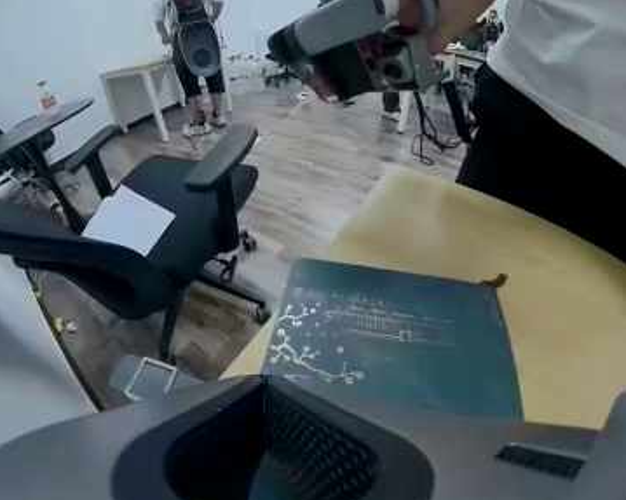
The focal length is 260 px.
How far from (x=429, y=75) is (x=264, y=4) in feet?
14.229

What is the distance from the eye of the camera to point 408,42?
0.190 metres

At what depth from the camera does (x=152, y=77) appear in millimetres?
2357

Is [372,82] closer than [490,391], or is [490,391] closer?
[490,391]

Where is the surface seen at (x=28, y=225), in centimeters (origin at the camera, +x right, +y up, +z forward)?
(-40.5, 3.5, 24.8)

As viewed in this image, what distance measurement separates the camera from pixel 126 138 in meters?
2.255

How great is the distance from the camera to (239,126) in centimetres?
62.7

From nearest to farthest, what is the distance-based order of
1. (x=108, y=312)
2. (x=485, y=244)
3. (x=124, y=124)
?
1. (x=485, y=244)
2. (x=108, y=312)
3. (x=124, y=124)

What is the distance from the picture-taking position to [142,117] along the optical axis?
2.457 metres

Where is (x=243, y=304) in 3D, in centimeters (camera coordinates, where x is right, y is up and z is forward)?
(-27.4, -21.8, 100.9)

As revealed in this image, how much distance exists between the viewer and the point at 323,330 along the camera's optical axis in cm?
14.7

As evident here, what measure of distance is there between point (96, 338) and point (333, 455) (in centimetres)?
118.1

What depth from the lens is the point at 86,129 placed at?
1975 millimetres

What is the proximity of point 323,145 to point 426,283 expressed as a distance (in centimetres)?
205.6

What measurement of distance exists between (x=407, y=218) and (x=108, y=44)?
334.8 cm

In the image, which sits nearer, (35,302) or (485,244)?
(485,244)

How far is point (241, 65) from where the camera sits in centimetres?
309.2

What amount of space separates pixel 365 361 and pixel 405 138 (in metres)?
2.450

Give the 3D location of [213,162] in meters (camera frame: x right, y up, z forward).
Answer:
(-0.215, 0.194, 0.533)

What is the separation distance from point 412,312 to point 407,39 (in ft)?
0.727

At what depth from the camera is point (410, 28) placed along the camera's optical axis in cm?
18.2

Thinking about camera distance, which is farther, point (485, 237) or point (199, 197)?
point (199, 197)

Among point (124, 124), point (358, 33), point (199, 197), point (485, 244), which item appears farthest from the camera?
point (124, 124)
